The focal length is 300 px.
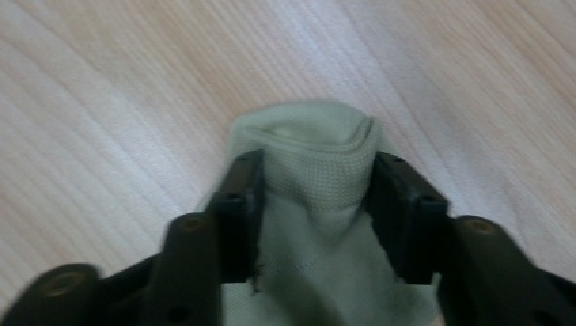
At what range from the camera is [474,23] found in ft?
0.370

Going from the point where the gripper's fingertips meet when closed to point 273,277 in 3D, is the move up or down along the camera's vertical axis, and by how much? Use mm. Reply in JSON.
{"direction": "down", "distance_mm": 30}

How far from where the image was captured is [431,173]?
0.365 ft

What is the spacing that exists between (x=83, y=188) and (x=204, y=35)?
0.074 metres

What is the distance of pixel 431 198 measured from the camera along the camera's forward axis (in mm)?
70

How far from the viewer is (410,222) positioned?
0.229 feet

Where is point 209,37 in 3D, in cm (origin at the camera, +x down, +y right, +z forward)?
(-4.8, -3.0, 11.2)

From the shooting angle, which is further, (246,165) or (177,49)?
(177,49)

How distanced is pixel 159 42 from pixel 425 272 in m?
0.118

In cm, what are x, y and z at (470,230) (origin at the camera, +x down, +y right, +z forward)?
(1.5, 4.1, 6.5)

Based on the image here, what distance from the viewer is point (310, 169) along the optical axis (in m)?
0.088

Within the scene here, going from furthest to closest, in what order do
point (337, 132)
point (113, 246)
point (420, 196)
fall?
point (113, 246) → point (337, 132) → point (420, 196)

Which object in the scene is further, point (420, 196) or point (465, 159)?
point (465, 159)

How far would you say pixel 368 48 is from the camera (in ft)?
0.368

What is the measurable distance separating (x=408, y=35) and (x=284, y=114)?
6.1 centimetres

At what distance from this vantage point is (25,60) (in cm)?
11.2

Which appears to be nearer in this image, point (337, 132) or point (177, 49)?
point (337, 132)

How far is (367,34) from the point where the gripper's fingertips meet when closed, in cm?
6.0

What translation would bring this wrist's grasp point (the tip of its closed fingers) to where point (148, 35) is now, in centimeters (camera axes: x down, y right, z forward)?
(-5.5, -6.2, 0.0)

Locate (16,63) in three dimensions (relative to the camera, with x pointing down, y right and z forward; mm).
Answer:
(-38, -103, 112)

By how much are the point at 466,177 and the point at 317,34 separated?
0.257ft

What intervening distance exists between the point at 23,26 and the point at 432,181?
0.166 meters

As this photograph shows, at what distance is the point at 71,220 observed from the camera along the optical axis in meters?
0.112

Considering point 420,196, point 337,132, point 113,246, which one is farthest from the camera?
point 113,246

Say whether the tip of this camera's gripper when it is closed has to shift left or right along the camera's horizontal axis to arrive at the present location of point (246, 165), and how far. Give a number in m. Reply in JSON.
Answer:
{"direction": "left", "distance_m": 0.021}

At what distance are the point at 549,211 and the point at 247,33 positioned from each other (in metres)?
0.133

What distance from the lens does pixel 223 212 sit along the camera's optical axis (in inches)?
2.72
